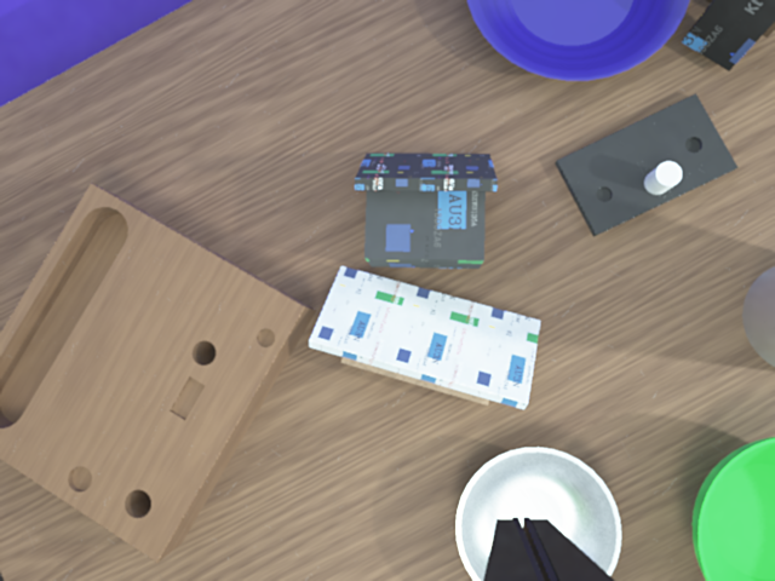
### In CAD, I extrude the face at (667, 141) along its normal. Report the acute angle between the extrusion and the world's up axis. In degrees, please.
0 degrees.

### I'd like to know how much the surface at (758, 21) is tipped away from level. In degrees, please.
66 degrees.

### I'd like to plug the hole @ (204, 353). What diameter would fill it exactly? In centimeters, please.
1.9 centimeters.

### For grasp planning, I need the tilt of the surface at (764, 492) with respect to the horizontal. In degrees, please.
0 degrees.

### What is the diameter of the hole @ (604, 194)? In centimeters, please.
1.2 centimeters.

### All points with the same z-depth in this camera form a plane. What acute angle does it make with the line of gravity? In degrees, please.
83 degrees.

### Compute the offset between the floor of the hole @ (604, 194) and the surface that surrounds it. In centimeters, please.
0.4 centimeters.

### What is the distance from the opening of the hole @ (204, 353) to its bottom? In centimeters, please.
3.7 centimeters.

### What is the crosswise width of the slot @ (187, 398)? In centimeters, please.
1.4 centimeters.

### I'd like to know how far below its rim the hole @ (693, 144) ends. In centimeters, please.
0.5 centimeters.

